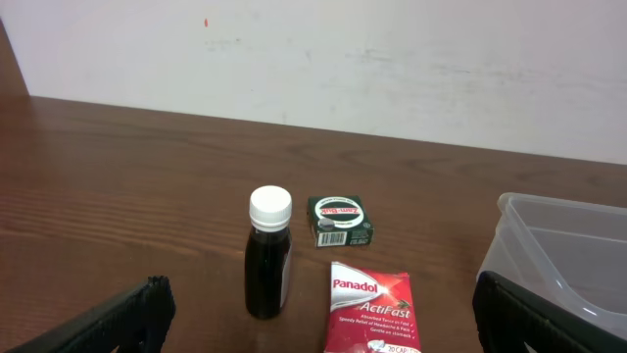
Q: Printing this photo line by line beginning at the top, would the bottle located at (268, 246) start printing later than the packet located at (373, 327)?
A: no
Q: To correct an aim that landed on the packet located at (373, 327) when the bottle located at (268, 246) was the target, which way in the image should it move, left or right?
A: left
Q: Suppose a detector swapped the horizontal pixel positions of the bottle located at (268, 246) and the packet located at (373, 327), with x growing rightward. Would the x-value it gives the bottle located at (268, 246) be too large or too small?
A: too large
Q: With a gradient filter shading the lower part of the frame, which of the packet located at (373, 327) or the bottle located at (268, 246) receives heavier shading?
A: the packet
